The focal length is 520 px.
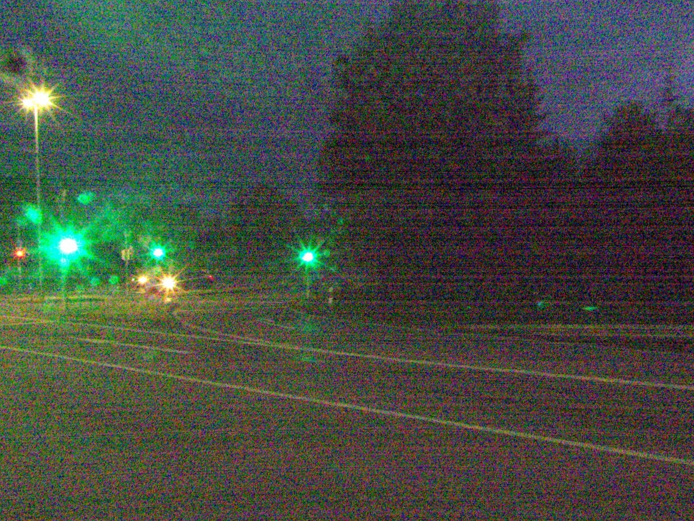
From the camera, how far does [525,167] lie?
2024 centimetres

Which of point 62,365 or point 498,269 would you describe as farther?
point 498,269

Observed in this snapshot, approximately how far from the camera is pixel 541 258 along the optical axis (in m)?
17.9

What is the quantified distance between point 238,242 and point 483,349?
5595 cm

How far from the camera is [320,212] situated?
25840 mm

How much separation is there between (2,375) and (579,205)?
53.4 feet

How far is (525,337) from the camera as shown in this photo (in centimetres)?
1376

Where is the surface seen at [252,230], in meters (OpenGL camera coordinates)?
(-12.59, 3.86, -73.93)

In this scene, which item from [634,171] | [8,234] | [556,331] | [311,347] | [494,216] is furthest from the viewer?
[8,234]

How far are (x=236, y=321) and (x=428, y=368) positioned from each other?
1066 centimetres

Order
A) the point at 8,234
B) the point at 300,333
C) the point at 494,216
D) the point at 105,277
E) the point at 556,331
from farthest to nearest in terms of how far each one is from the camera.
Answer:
1. the point at 8,234
2. the point at 105,277
3. the point at 494,216
4. the point at 300,333
5. the point at 556,331

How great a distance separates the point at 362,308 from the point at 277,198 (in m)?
54.7

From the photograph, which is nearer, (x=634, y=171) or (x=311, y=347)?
(x=311, y=347)

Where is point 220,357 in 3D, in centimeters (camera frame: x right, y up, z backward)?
(-241, -180, -1047)

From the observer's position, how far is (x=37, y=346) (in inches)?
476

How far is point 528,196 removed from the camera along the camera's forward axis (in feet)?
61.6

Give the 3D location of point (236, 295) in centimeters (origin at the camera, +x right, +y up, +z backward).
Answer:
(-714, -223, -3577)

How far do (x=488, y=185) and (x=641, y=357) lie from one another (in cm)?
1267

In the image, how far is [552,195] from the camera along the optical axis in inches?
771

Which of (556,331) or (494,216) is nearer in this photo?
(556,331)

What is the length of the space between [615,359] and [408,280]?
48.0 feet

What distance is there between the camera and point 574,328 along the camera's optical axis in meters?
13.1

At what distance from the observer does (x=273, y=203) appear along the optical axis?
7197cm
